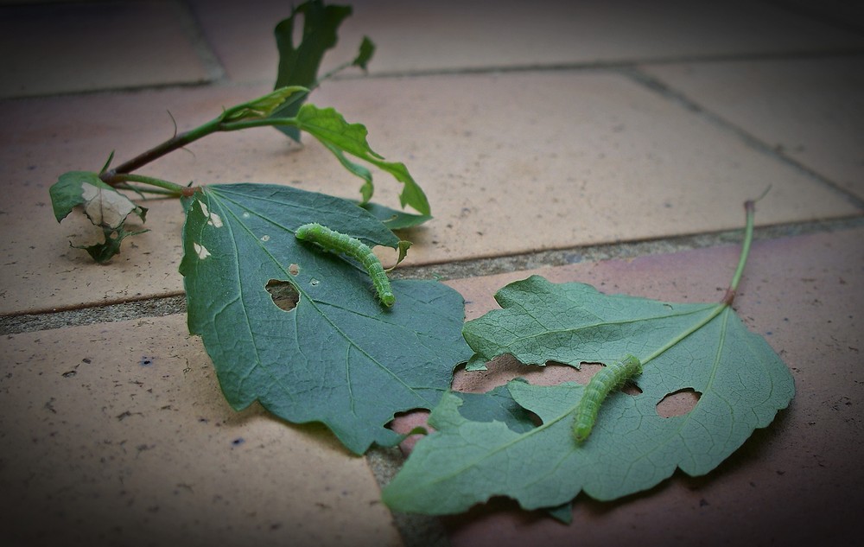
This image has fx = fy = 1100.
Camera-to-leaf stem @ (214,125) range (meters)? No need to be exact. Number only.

0.26

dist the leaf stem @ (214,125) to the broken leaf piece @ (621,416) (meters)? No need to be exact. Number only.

0.12

